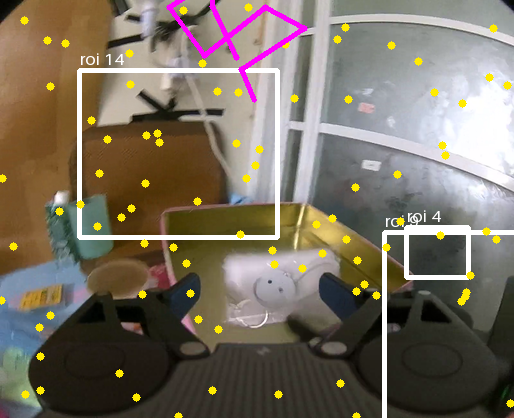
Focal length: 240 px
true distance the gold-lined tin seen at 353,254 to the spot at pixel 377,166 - 17.8 cm.
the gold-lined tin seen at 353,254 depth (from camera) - 38.8 cm.
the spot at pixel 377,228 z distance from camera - 44.2 cm.
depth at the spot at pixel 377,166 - 41.4 cm.
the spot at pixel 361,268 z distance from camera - 37.2 cm.
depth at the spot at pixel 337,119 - 45.7 cm.
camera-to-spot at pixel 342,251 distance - 41.6 cm.
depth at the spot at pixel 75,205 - 31.8 cm.
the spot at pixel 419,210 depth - 37.1 cm.
